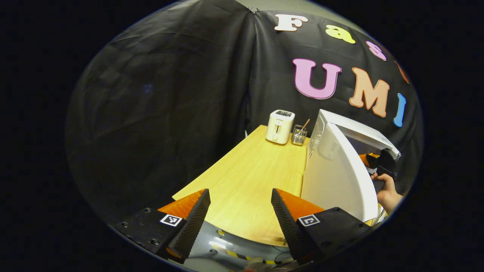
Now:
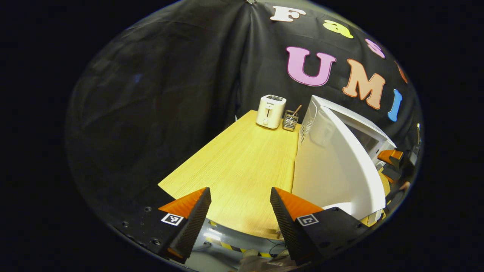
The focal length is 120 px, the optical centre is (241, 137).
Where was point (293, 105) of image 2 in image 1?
[302, 119]
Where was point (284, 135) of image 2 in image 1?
[293, 150]
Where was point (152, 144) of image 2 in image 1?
[165, 158]
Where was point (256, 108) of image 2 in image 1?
[266, 124]
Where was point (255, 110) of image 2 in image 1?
[265, 126]
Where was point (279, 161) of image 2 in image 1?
[288, 176]
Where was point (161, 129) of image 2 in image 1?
[175, 144]
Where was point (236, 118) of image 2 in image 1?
[246, 133]
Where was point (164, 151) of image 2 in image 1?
[177, 165]
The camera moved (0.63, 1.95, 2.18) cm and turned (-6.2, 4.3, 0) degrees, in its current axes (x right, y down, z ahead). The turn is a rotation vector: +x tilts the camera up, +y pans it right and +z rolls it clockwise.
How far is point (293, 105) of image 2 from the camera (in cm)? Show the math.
Match in image 1: (302, 119)
Lens distortion: too large to triangulate
Depth ≈ 73.6 cm
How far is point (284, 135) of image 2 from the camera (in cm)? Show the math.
Match in image 1: (293, 150)
Lens distortion: small
Without the rotation = (293, 150) rotated by (6.2, -4.3, 0) degrees = (282, 137)
Disparity in x = 282 − 284 = -2 px, too small to triangulate
Depth ≈ 57.5 cm
